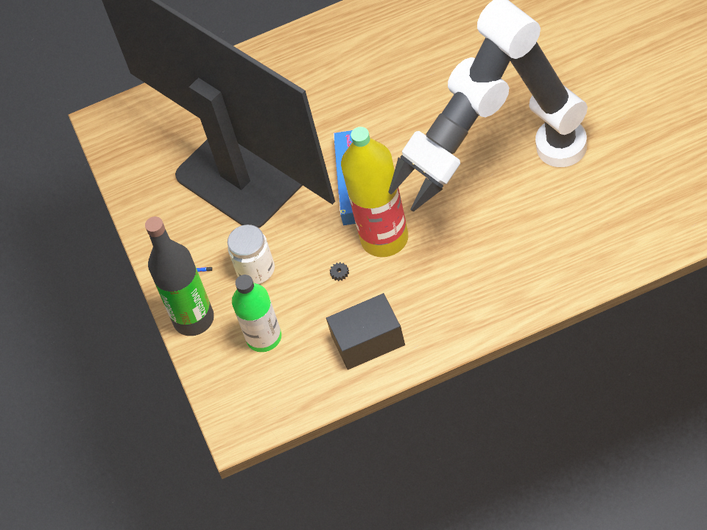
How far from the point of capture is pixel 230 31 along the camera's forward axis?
466.9 centimetres

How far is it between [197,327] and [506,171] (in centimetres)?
63.2

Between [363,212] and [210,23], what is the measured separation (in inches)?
62.94

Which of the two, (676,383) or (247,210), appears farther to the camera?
(676,383)

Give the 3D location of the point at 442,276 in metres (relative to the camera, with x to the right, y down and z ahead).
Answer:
(0.157, 0.020, 3.298)

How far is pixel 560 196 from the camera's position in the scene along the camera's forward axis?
335.3 centimetres

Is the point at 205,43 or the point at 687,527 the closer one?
the point at 205,43

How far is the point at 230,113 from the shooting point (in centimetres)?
328.4

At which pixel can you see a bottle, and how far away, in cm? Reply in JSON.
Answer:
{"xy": [373, 195], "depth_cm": 317.8}

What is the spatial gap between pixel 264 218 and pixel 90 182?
45.93 inches

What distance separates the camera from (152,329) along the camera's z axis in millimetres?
4218

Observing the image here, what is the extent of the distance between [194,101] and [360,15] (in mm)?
514

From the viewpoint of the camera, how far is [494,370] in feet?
13.23

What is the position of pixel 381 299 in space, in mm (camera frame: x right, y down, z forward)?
(49, 59, 3212)

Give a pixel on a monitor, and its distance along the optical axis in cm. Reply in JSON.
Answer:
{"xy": [231, 109], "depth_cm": 326.6}

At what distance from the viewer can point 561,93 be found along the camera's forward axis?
323.4 cm

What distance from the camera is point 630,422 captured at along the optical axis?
12.847 feet

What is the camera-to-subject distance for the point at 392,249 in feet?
10.90
